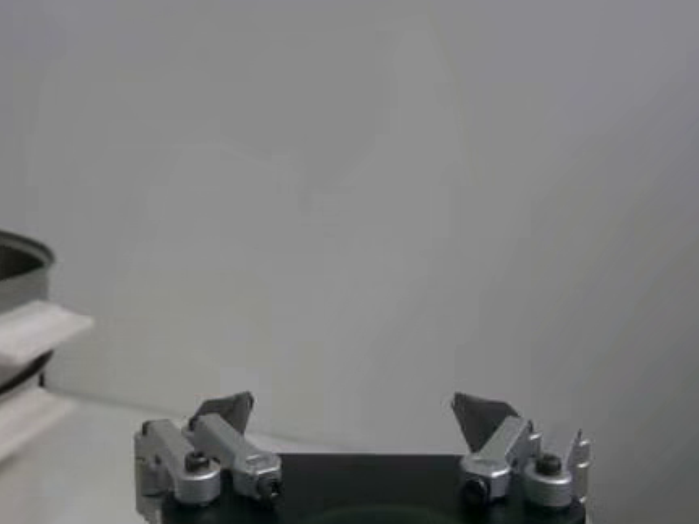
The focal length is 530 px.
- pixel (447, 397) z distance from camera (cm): 58
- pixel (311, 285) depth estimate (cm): 58
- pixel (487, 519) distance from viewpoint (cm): 14
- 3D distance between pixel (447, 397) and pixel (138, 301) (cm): 37
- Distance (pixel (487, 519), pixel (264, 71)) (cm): 51
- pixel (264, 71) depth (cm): 55
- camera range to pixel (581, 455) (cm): 17
